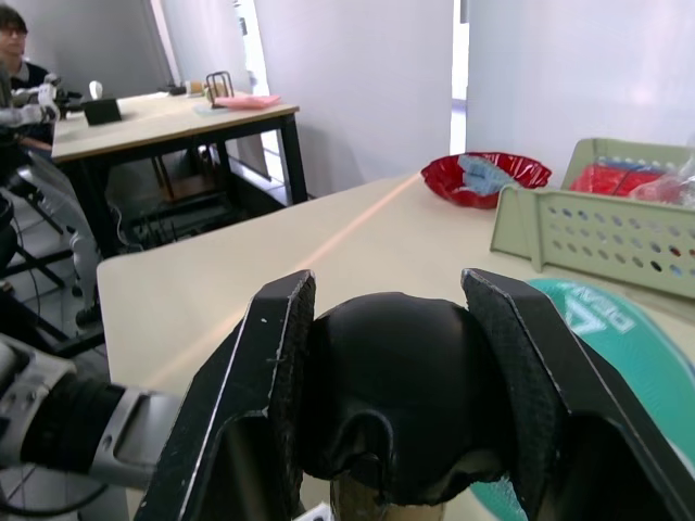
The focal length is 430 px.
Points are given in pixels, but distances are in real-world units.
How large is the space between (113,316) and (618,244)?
626 millimetres

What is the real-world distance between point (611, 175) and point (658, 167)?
0.053 metres

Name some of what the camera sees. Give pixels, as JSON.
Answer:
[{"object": "seated person", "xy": [16, 43]}]

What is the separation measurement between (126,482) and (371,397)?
27.2 centimetres

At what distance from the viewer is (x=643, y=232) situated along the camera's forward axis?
1.416 ft

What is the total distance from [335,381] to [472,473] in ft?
0.084

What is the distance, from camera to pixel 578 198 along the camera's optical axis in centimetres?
46.6

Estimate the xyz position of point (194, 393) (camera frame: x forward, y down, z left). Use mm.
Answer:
(62, 20, 22)

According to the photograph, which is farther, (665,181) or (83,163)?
(83,163)

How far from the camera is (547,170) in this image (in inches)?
28.51

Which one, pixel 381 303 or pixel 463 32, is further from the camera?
pixel 463 32

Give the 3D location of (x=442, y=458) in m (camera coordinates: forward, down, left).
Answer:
(0.063, 0.030, -0.014)

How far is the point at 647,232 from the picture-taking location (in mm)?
428

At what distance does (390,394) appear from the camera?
0.067 metres

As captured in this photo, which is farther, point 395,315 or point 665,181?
point 665,181

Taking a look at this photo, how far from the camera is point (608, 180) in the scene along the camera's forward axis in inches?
22.85

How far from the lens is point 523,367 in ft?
0.214

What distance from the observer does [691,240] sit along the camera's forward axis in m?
0.403
